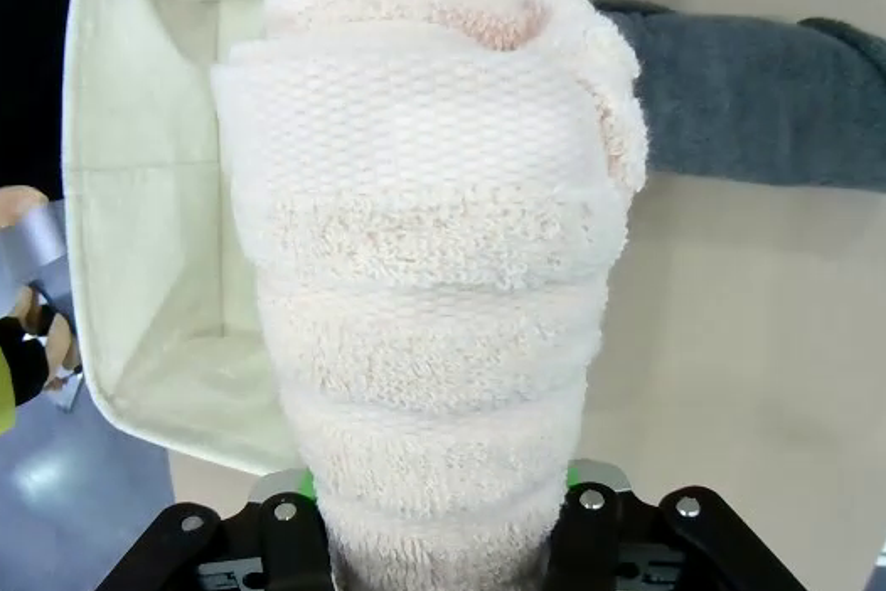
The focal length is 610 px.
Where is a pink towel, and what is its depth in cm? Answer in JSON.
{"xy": [433, 271], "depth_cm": 7.8}
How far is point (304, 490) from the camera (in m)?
0.108
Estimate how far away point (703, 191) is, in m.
0.329
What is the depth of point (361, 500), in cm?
9.6
